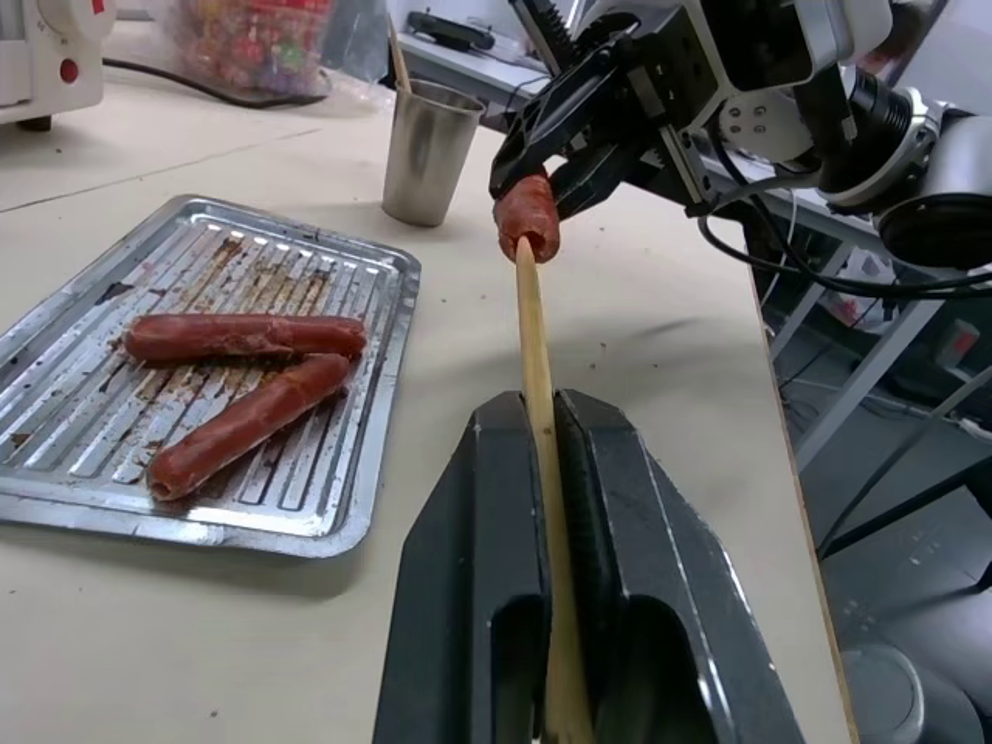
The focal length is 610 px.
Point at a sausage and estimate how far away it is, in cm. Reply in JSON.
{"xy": [180, 468], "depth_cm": 18.4}
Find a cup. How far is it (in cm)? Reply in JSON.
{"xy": [436, 120], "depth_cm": 39.8}
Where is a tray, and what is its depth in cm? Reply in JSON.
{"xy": [87, 414], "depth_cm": 21.0}
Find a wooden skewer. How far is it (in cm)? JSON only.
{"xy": [566, 698], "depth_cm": 6.5}
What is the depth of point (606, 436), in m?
0.076
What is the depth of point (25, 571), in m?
0.167
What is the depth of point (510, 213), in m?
0.163
